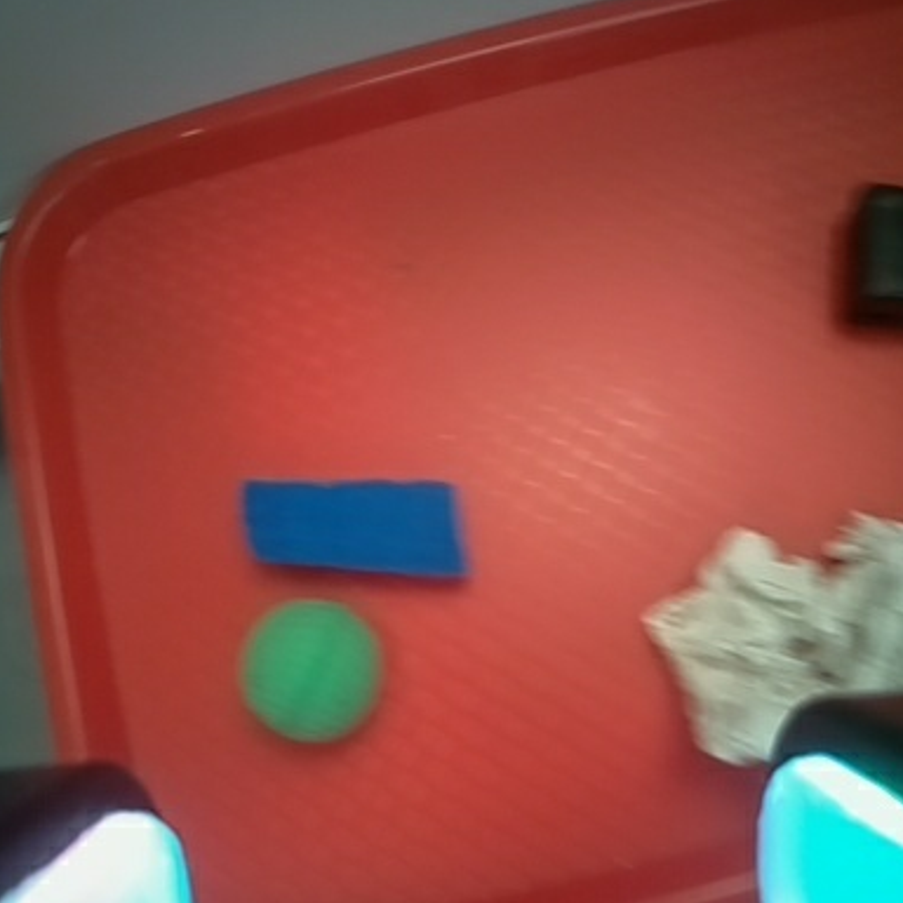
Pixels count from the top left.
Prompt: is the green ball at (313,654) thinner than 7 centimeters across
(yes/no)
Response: yes

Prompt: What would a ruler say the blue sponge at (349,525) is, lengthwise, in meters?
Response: ~0.068 meters

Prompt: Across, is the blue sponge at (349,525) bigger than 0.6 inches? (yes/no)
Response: yes

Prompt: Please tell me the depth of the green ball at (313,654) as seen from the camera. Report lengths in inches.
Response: ~8.4 inches

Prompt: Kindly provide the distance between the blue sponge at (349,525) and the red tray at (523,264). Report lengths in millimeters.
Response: ~109 millimeters

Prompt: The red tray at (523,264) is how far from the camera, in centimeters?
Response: ~27.1 centimeters

